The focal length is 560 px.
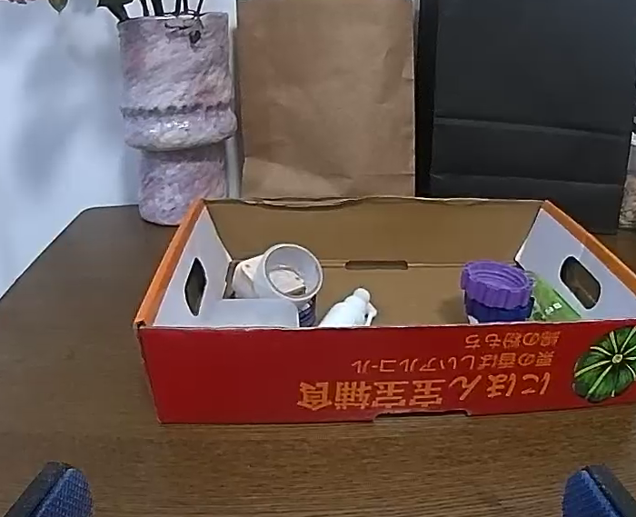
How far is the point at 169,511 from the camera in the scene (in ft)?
0.846

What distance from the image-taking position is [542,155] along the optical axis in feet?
1.960

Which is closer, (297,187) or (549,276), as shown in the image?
(549,276)

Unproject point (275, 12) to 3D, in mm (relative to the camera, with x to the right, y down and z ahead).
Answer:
(-49, -283, 598)

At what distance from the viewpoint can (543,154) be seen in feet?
1.957

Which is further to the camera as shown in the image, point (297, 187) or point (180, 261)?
point (297, 187)

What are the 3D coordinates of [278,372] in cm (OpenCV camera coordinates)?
(-2.2, 6.2, 30.2)

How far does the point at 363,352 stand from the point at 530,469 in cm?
11.7

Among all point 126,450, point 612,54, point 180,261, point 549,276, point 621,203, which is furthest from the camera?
point 621,203

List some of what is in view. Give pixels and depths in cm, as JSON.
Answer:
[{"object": "purple-lidded jar", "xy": [498, 291], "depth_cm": 37.7}]

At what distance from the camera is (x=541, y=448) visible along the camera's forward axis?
297 millimetres

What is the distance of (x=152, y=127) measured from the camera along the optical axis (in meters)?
0.565

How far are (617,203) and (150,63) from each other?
0.560 metres

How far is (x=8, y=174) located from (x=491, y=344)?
690 millimetres

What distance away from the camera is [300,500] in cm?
26.8

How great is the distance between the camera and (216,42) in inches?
22.14

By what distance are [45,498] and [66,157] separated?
701mm

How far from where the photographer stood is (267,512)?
259 mm
